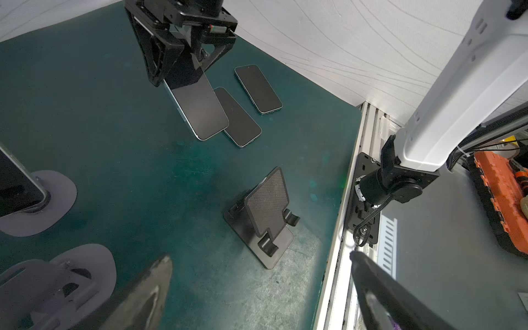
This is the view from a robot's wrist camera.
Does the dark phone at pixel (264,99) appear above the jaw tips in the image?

Yes

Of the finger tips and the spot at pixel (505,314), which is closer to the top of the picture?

The finger tips

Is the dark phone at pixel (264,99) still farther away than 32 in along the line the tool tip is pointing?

No

